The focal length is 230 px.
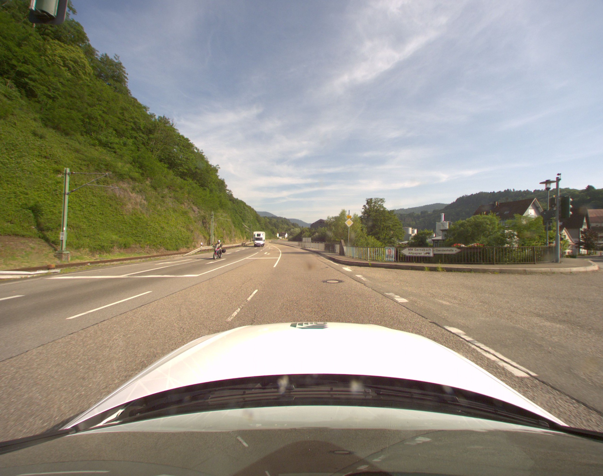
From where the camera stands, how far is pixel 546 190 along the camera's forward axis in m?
14.4

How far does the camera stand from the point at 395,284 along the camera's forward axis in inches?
313

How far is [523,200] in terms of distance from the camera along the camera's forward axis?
213ft

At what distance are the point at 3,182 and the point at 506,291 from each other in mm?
36545

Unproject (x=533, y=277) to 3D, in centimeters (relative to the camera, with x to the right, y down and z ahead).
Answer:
(905, 161, 896)

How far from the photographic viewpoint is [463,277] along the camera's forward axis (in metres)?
9.31

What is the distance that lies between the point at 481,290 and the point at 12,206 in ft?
109

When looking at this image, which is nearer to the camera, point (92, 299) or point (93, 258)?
point (92, 299)

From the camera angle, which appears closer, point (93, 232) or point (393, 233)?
point (93, 232)

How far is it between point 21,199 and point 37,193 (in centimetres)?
233

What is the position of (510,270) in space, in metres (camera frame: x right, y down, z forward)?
(9.16, 1.49, 10.06)

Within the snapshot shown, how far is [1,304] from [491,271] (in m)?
16.8

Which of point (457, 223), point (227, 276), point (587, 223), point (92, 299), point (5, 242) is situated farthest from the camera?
point (587, 223)

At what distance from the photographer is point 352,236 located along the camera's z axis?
2392cm

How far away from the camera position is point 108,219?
27.5m

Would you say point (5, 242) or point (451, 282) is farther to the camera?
point (5, 242)

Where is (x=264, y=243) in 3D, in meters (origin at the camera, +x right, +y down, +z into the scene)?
(-10.10, 1.65, 55.78)

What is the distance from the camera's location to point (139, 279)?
9.76 m

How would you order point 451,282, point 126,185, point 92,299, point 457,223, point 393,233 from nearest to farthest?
point 92,299 → point 451,282 → point 126,185 → point 457,223 → point 393,233

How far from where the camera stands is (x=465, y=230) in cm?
4988

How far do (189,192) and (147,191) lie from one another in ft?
39.5

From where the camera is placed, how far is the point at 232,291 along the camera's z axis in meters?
7.06

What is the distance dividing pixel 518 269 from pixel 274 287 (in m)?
10.8
